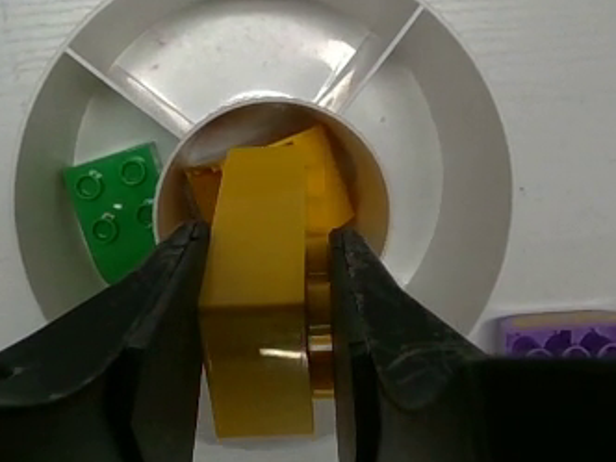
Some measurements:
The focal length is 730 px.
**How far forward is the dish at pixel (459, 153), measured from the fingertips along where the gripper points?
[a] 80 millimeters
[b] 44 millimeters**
[a]

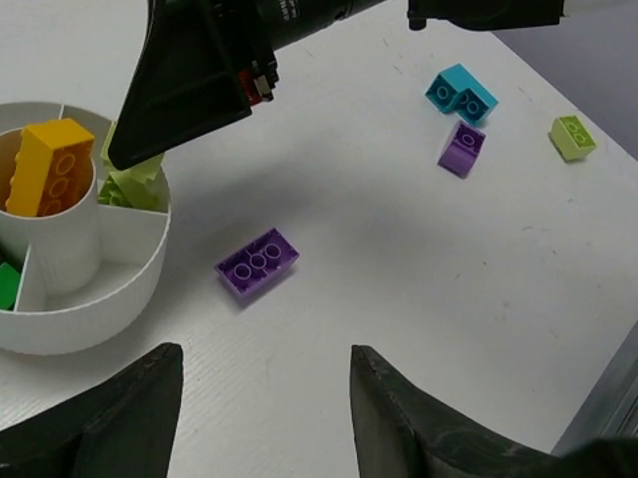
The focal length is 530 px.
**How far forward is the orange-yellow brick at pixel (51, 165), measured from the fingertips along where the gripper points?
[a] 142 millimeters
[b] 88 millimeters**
[a]

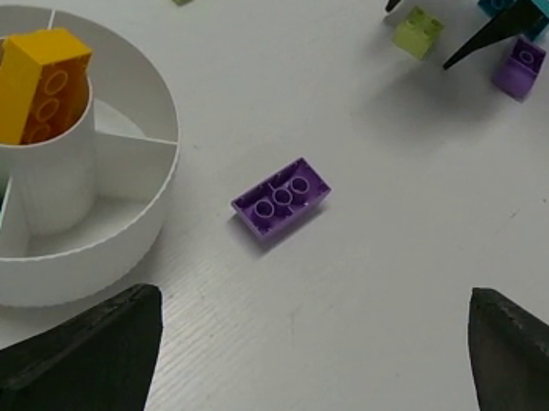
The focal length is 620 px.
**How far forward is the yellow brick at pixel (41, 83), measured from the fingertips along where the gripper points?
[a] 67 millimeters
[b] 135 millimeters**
[b]

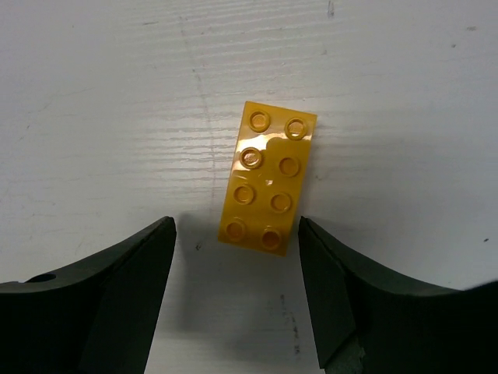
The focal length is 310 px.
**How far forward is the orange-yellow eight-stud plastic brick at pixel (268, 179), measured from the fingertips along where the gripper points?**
8 millimeters

